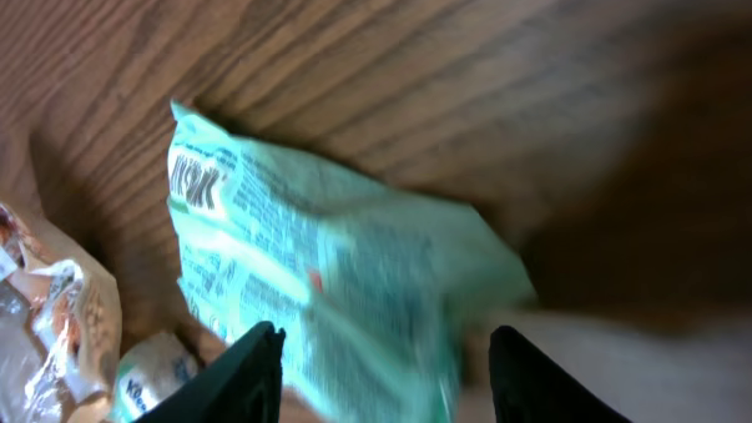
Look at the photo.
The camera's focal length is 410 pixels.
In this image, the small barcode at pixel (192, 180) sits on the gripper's left.
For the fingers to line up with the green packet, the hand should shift 0.7 cm to the left.
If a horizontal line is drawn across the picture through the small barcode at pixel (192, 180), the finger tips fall below it.
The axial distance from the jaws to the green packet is 2.1 cm.
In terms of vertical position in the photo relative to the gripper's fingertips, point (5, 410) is further down.
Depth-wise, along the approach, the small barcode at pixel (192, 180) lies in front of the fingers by 5.3 cm.
